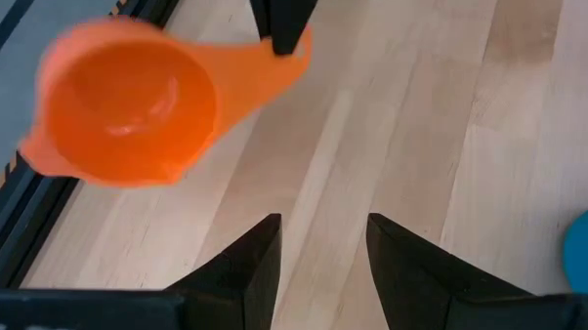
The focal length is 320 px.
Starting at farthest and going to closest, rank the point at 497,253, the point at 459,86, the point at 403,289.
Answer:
the point at 459,86
the point at 497,253
the point at 403,289

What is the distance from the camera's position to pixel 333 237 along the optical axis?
20.2 centimetres

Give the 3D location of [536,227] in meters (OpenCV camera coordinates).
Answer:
(0.155, 0.040, 0.200)

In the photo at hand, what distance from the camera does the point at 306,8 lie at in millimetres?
150

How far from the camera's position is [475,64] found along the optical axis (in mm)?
235

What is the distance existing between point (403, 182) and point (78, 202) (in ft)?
0.724

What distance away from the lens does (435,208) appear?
205 mm

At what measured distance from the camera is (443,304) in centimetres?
6.0

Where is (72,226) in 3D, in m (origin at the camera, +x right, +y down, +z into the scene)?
(-0.148, 0.041, 0.208)

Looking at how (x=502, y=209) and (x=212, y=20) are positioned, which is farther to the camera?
(x=212, y=20)

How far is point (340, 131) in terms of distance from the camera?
22.3cm

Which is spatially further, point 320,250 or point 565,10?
point 565,10

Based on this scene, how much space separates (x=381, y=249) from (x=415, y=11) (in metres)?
0.229

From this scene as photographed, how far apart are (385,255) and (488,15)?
0.819 feet

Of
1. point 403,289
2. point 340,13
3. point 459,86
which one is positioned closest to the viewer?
point 403,289

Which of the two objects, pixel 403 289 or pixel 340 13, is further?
pixel 340 13

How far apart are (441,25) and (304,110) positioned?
0.129 m

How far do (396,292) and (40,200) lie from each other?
22.0 centimetres

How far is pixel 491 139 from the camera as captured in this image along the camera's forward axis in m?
0.218

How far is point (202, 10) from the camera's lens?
25.6cm

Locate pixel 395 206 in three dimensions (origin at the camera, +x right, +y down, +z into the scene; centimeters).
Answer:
(6.6, 2.7, 20.7)

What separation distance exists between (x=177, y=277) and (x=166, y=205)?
48 millimetres

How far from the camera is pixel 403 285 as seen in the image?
0.250ft
